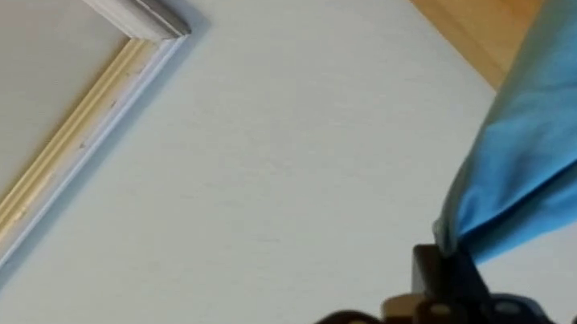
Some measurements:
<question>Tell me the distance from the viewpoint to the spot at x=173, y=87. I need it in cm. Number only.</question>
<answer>41.0</answer>
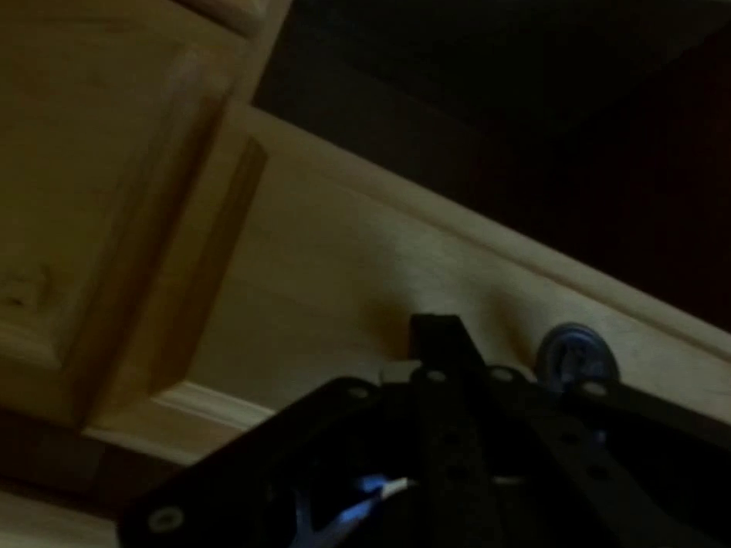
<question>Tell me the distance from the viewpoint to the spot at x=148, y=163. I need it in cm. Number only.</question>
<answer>17.3</answer>
